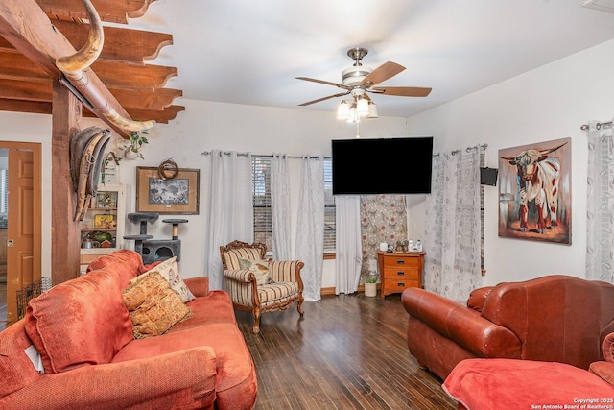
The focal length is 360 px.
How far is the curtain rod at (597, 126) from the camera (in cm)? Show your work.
Opposite edges: (580, 126), (613, 123)
Physical size ≈ 28.7 cm
Apparent size = sqrt((613 - 580)^2 + (126 - 123)^2) = 33 px
Distance = focal length * physical size / apparent size = 360 * 28.7 / 33 = 313.1 cm
